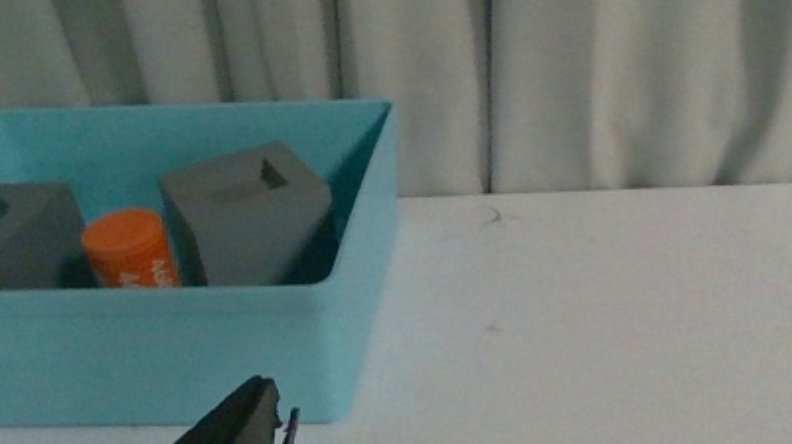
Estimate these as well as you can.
**Question:** Tell me if the orange cylinder seen at (129,251) is further right than the fingers. (yes/no)
**Answer:** no

**Question:** Estimate how much forward motion is left before the fingertips come level with the orange cylinder seen at (129,251).
**Answer:** 11.9 inches

